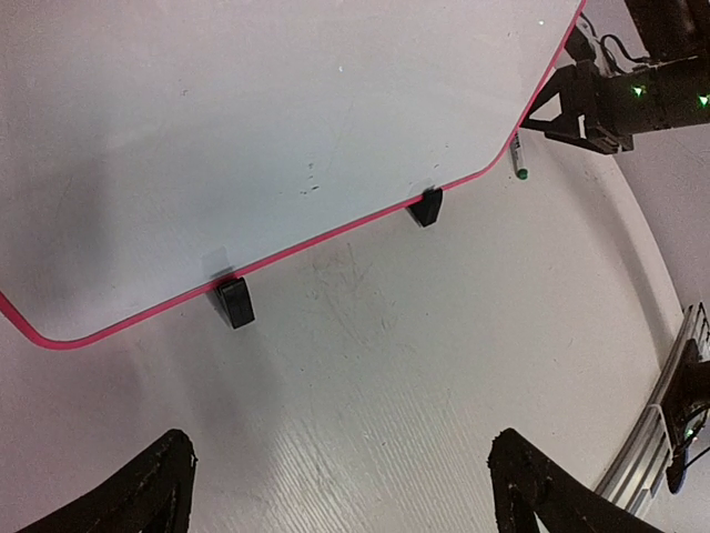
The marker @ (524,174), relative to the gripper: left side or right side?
My answer: right.
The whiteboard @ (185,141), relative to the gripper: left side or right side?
My answer: left.
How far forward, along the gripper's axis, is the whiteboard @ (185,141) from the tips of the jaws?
It's 5.8 centimeters.
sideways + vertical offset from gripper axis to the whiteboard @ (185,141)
Shift 5.4 centimeters left and 7.3 centimeters up.
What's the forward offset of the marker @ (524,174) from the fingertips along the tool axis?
The marker @ (524,174): 30.4 centimeters.
